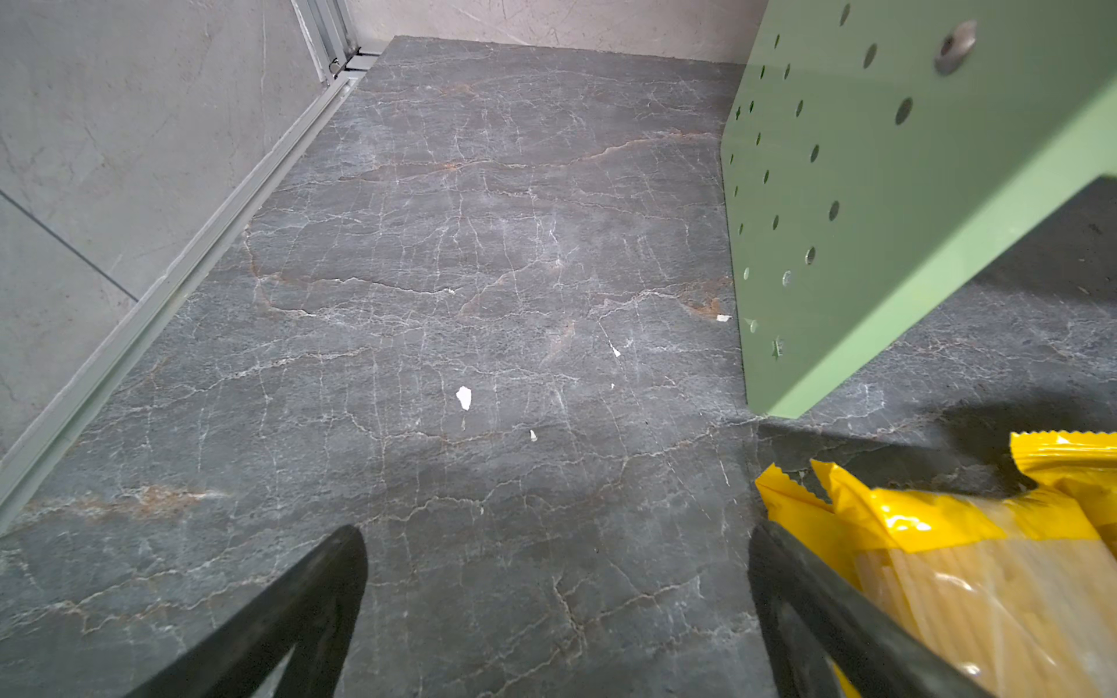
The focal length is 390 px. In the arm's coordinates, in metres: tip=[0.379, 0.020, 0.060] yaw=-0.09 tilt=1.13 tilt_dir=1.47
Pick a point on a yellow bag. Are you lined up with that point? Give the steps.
Yellow bag: at (967, 574)
Spot straight below the gripper: (555, 584)
Offset right in the picture ≈ 0.091 m
Offset up in the picture ≈ -0.005 m, ignoring height (the point only appears above the landing spot because of the viewpoint)
Picture right, in the arm's axes = (cos(yaw), sin(yaw)) = (cos(-0.09), sin(-0.09)) = (0.996, -0.090)
Picture up, in the arm's axes = (-sin(yaw), cos(yaw)) = (0.090, 0.996)
Move = offset right · picture right + offset up · picture up = 0.091 · (0.996, -0.090) + (-0.005) · (0.090, 0.996) = (0.090, -0.013) m
New position = tip + move = (0.379, 0.020) + (0.090, -0.013) = (0.469, 0.007) m
Distance to move = √(0.090² + (-0.013)²) = 0.091 m
Lined up (within 0.02 m)? 0.091 ≥ 0.02, so no
